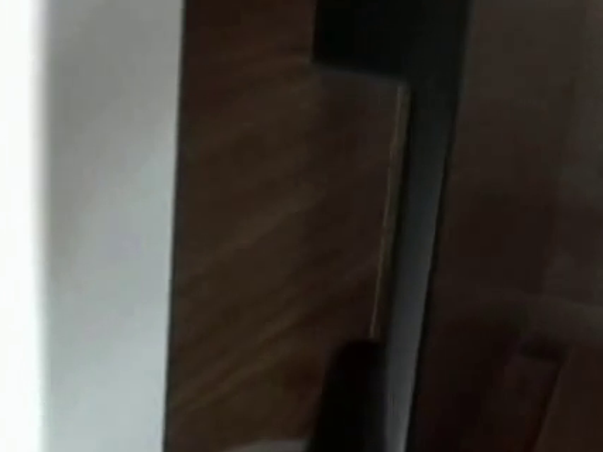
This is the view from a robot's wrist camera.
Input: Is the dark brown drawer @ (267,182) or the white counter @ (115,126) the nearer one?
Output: Should be the white counter.
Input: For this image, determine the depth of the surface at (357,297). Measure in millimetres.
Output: The surface at (357,297) sits about 317mm away.
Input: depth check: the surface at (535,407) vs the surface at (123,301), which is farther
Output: The surface at (535,407), it's more distant.
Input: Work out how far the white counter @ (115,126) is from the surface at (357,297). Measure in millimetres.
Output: About 169mm apart.
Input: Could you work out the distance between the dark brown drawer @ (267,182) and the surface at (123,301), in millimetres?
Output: Looks like 69mm.
